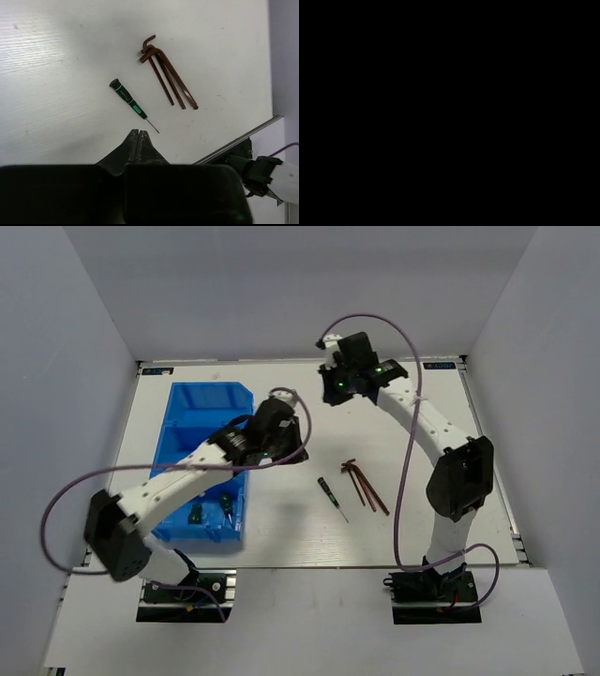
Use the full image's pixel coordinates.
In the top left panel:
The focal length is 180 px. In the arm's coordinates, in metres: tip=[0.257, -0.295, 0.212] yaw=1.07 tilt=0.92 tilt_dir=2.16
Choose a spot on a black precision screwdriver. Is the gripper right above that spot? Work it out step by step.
Black precision screwdriver: at (128, 100)
Spot straight below the gripper: (85, 113)
Error right in the picture ≈ 0.073 m
Error up in the picture ≈ 0.024 m
Picture right, in the arm's axes = (cos(yaw), sin(yaw)) = (cos(1.07), sin(1.07)) = (0.480, 0.877)
Picture up, in the arm's axes = (-sin(yaw), cos(yaw)) = (-0.877, 0.480)
Move = error right * picture right + error up * picture up = 0.073 * (0.480, 0.877) + 0.024 * (-0.877, 0.480) = (0.014, 0.076) m
Target = tip + move = (0.257, -0.295) + (0.014, 0.076) = (0.271, -0.219) m
Distance to move = sqrt(0.014^2 + 0.076^2) = 0.077 m
Lined up (within 0.02 m)? 0.077 >= 0.02, so no
